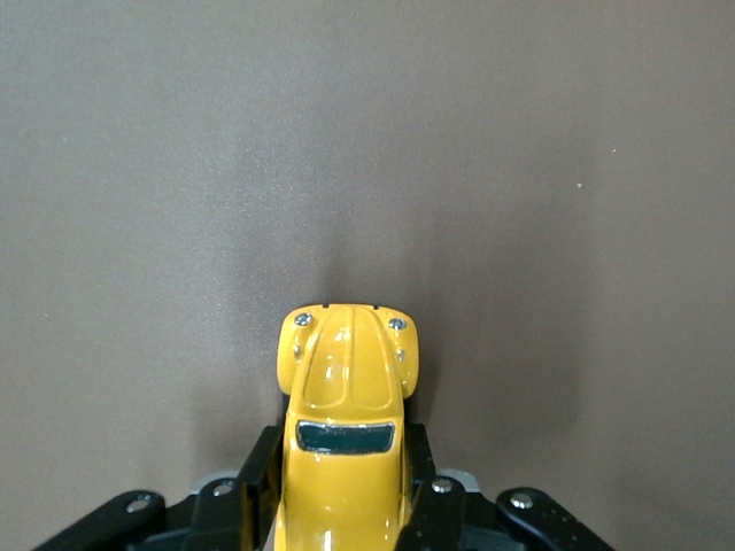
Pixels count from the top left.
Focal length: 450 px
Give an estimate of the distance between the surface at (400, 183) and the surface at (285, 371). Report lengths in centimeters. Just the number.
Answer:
7.8
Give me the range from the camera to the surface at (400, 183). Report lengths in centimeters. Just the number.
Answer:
16.3
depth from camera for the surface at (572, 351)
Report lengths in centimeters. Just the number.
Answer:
16.8
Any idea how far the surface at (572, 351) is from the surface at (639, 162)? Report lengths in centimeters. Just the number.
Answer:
7.6
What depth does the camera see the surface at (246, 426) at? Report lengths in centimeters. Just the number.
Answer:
16.3
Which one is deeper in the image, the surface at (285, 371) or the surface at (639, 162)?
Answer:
surface at (639, 162)
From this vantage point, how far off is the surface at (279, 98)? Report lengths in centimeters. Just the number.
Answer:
15.9
